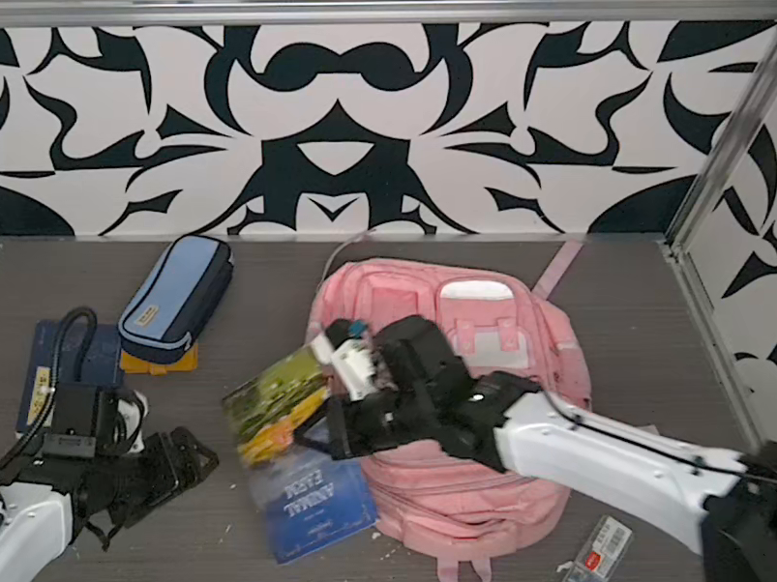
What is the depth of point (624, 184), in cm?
121.7
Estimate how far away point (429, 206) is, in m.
1.248
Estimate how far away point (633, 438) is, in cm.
54.9
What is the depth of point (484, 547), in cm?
85.0
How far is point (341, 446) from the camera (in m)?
0.741
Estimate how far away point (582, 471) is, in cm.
56.7
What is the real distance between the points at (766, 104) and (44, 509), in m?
1.091
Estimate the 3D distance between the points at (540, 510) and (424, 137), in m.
0.587
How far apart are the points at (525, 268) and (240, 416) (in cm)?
56.8
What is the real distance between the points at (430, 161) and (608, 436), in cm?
70.4
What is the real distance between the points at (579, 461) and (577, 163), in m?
0.748
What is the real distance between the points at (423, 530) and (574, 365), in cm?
34.7
